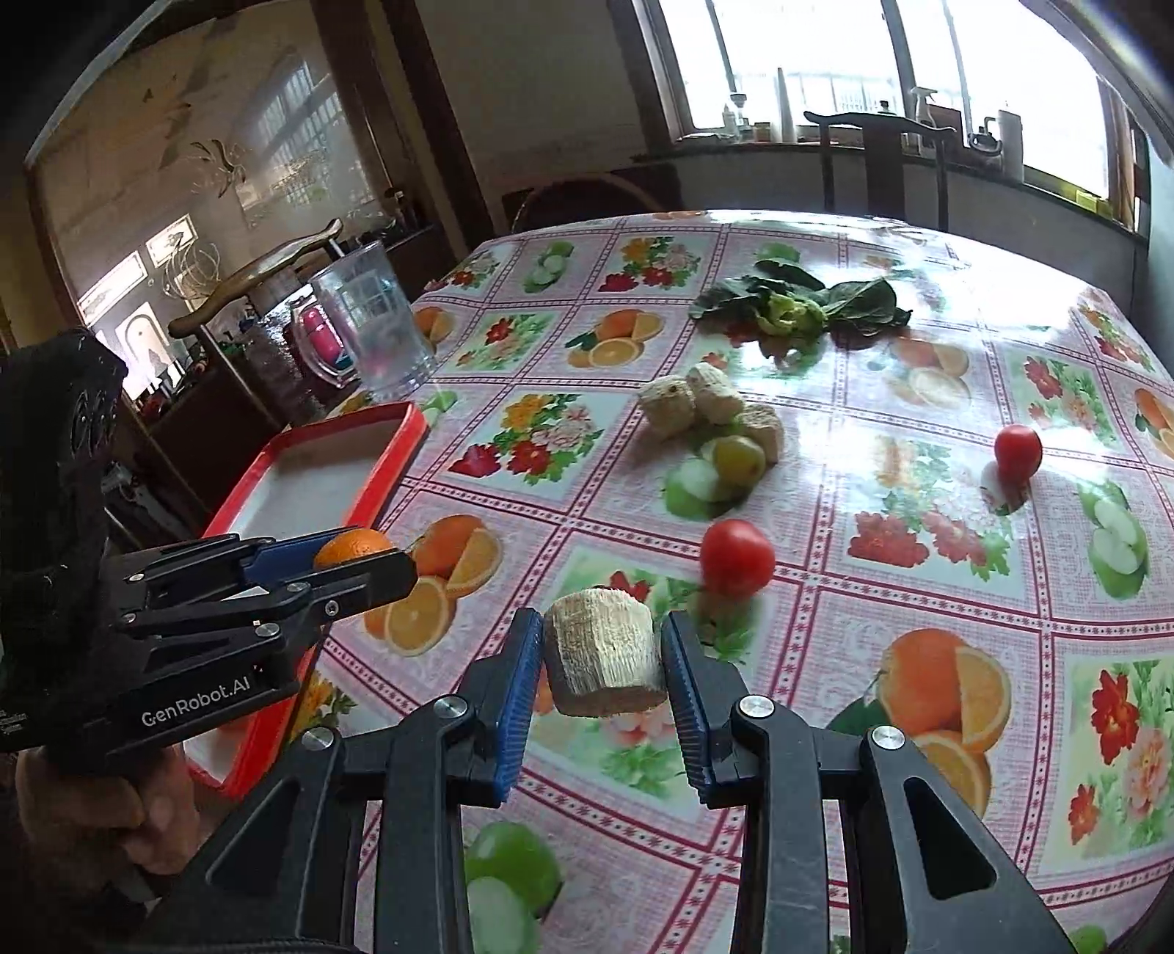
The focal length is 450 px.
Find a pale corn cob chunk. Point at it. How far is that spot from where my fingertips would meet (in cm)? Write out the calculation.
Where the fingertips would meet: pixel (602, 629), depth ≈ 12.9 cm
Pale corn cob chunk: pixel (601, 641), depth ≈ 10.7 cm
Forward = object depth - fingertip depth = 10.7 - 12.9 = -2.2 cm
Right of the fingertips ≈ 0.0 cm
Down from the fingertips ≈ -0.3 cm
Distance = sqrt(forward^2 + right^2 + down^2) = sqrt((-2.2)^2 + 0.0^2 + (-0.3)^2) = 2.2 cm
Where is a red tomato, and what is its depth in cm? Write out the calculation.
Position in the image: (735, 551)
Opposite edges: (737, 519), (737, 597)
Size in the image = 597 - 519 = 78 px
Actual size ≈ 3.1 cm
Depth = focal length * actual size / size in the image = 450 * 3.1 / 78 = 17.9 cm
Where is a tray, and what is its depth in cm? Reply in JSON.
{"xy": [323, 475], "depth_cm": 34.0}
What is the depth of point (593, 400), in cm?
30.9
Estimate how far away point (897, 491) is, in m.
0.20
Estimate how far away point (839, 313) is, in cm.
29.0
